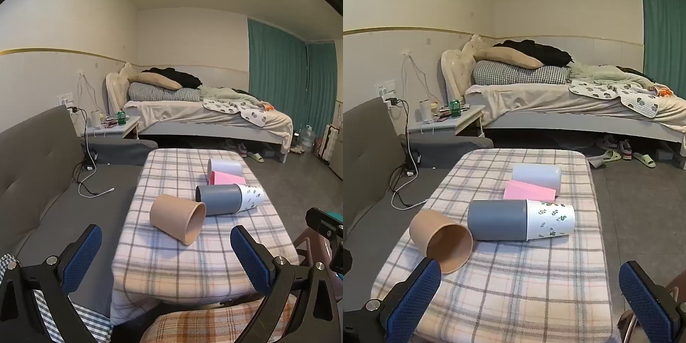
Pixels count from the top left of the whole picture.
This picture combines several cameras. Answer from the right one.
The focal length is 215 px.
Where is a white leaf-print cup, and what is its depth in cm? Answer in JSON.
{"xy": [549, 220], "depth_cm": 34.7}
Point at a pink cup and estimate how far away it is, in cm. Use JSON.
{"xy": [529, 189], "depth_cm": 40.8}
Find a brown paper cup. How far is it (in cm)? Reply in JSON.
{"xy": [441, 238], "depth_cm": 37.9}
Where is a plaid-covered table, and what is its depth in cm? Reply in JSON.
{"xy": [517, 299], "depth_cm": 28.6}
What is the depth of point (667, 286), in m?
0.46
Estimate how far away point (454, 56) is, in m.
1.45
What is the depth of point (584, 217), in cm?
42.4
